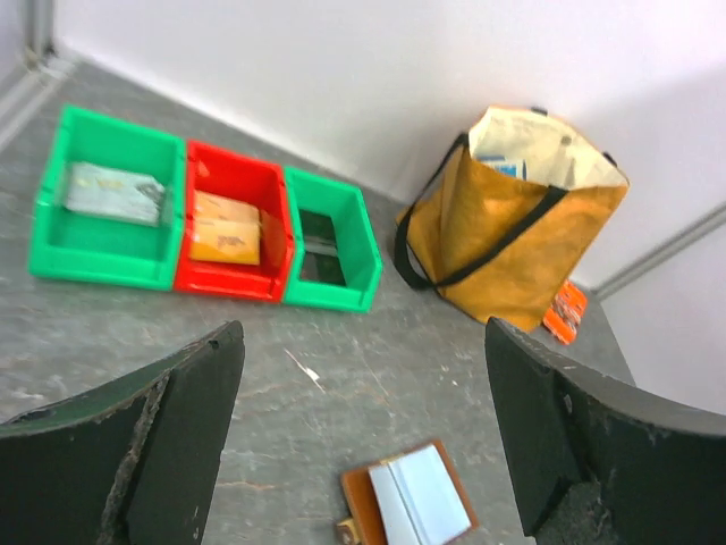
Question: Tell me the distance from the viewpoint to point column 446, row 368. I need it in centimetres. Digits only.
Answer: 64

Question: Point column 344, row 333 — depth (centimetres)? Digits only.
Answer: 58

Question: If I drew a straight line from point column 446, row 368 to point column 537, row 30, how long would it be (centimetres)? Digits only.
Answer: 51

